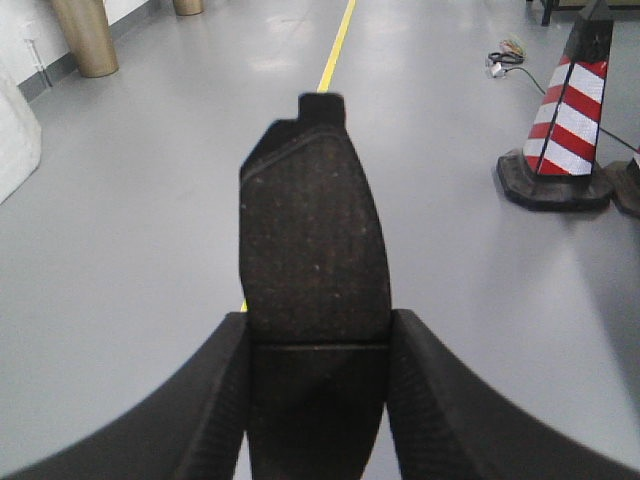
What distance is the surface at (438, 222) from the camera at?
Answer: 1.80m.
How far into the scene is the surface at (439, 345), counting from the camera?
Answer: 0.11m.
does the surface at (481, 395) sit further than 0.036m away from the lens
Answer: Yes.
How much is the distance from the surface at (426, 227) to the surface at (436, 266)?
Answer: 0.21m.
What's the z-distance of the surface at (436, 266) from the camera?
Answer: 1.62m.
Find the depth of the surface at (150, 233).
Answer: 1.85m.
For this image, determine the depth of the surface at (333, 418).
Answer: 0.13m.
